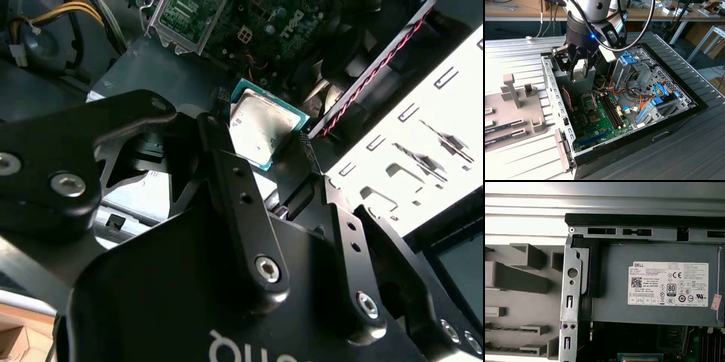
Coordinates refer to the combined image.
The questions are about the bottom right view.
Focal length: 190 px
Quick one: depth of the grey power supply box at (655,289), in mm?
183

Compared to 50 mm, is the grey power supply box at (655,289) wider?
yes

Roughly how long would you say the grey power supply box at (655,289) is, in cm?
12.0

